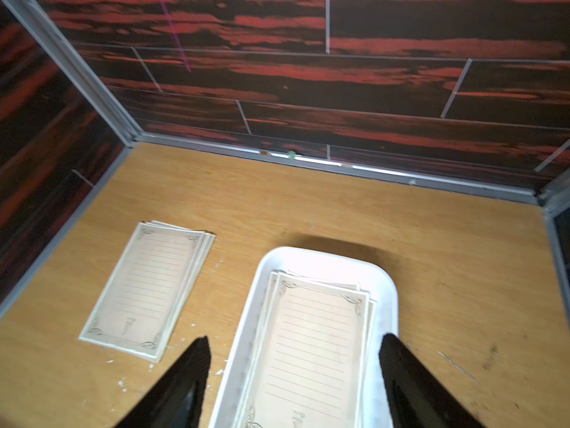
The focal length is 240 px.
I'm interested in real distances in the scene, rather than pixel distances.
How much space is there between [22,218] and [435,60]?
965 mm

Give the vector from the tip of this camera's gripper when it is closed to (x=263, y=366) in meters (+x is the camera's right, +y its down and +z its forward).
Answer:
(-0.040, 0.203, 0.332)

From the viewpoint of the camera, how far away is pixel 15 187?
1.947 ft

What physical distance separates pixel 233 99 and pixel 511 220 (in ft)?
2.167

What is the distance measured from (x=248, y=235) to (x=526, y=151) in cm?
57.9

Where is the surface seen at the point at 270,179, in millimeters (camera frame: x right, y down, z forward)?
(-37, -87, 641)

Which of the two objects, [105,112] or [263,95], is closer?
[263,95]

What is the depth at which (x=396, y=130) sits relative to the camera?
50.1 centimetres

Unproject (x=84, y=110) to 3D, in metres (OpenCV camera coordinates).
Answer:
(-0.579, -0.279, 0.698)

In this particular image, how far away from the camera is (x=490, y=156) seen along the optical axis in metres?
0.479

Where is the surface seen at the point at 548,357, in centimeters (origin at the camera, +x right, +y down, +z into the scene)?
(42.5, 21.6, 37.8)

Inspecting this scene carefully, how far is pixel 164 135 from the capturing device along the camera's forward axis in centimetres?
79.3

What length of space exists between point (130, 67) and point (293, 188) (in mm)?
496

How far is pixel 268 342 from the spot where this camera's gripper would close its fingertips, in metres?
0.391

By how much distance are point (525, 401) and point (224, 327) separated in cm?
50.2

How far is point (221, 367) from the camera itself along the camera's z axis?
443 mm

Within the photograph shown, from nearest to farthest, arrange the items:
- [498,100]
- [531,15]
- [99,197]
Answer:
[531,15] < [498,100] < [99,197]

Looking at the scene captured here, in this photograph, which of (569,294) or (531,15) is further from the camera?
(569,294)

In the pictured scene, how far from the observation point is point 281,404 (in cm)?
39.9

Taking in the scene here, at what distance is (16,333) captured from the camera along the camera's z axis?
53.1 cm

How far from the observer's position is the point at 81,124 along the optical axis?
0.698m

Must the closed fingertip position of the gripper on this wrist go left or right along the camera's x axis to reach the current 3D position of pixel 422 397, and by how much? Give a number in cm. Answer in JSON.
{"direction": "right", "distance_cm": 3.6}

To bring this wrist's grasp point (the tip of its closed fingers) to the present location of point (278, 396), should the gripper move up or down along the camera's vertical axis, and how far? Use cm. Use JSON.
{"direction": "down", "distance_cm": 23.6}

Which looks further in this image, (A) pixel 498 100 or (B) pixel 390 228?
(B) pixel 390 228

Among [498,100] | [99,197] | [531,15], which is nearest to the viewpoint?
[531,15]

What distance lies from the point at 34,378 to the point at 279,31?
771 mm

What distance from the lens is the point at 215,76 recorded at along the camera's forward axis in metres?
0.537
